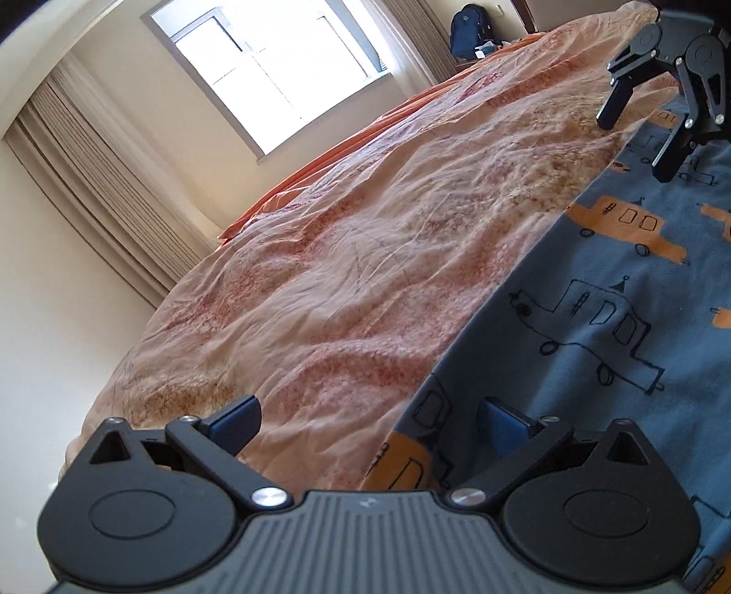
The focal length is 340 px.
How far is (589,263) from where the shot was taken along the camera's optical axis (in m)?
0.16

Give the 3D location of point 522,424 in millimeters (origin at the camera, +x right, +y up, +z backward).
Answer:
(50, -35, -98)

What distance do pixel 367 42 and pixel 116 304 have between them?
2945 mm

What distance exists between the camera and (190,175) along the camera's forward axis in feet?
6.64

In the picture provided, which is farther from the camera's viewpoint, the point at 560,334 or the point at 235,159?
the point at 235,159

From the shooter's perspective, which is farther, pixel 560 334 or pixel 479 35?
pixel 479 35

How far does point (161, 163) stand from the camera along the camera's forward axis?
1.85m

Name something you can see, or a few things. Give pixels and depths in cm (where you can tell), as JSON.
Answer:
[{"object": "dark backpack", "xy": [470, 32]}, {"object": "bright window", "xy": [273, 68]}, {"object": "orange sheet", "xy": [319, 168]}, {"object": "pinkish bedspread", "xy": [343, 255], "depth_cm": 32.2}]

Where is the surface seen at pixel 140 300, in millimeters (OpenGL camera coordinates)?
(-1661, 116, -2057)

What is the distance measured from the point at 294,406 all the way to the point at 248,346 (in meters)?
0.09

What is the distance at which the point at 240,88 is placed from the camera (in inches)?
92.73

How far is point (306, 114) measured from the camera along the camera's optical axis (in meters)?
2.68

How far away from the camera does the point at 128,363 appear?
35.9 centimetres

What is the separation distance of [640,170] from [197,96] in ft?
8.48

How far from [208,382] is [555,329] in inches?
10.57

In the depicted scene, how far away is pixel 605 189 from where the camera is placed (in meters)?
0.19

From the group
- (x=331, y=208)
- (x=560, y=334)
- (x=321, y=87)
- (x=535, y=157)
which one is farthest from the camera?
(x=321, y=87)

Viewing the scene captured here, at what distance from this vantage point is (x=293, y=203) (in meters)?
0.64
